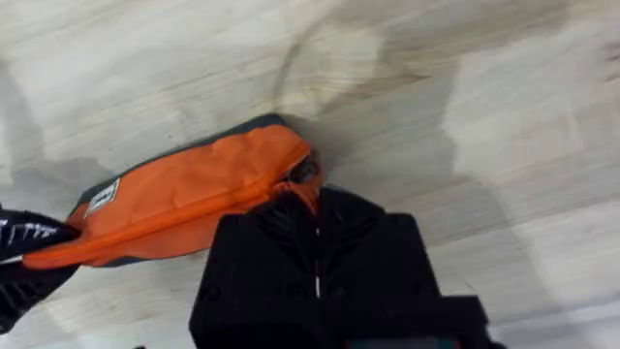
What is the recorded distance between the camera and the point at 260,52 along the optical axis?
0.944ft

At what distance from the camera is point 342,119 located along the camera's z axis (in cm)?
29.0

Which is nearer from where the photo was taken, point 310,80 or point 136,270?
point 310,80

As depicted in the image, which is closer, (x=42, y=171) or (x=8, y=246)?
(x=8, y=246)

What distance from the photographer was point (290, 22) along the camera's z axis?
0.280 metres

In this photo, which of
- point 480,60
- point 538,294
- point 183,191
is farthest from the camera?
point 538,294

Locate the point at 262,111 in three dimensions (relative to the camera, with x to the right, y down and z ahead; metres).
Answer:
(-0.044, -0.048, 0.298)

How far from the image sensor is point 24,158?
13.33 inches

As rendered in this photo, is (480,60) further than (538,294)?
No

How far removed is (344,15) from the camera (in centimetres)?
27.3

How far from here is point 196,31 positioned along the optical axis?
0.291m

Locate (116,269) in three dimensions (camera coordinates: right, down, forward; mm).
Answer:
(-196, 100, 352)

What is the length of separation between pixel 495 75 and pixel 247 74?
0.636ft

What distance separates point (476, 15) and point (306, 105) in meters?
0.143

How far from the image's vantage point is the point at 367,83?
28.1 centimetres

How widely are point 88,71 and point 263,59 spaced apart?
159mm

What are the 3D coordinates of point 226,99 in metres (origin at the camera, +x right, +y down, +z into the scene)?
(-0.074, -0.059, 0.300)

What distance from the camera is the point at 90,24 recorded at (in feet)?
0.989

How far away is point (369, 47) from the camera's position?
27.6 centimetres

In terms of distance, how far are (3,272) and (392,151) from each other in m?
0.297

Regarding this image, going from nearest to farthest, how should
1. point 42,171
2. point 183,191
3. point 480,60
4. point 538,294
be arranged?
point 183,191 < point 480,60 < point 538,294 < point 42,171

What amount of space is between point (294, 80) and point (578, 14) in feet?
0.692

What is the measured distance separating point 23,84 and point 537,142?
0.443 metres
